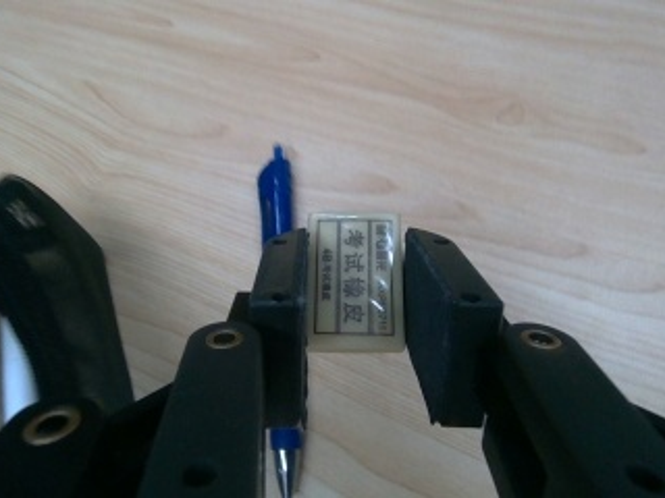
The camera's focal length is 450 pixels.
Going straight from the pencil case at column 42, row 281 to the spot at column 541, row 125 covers 216 mm.
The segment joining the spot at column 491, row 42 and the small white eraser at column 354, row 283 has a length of 196 mm.
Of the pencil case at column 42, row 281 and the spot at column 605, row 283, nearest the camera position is the pencil case at column 42, row 281.
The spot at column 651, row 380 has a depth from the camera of 168 mm.
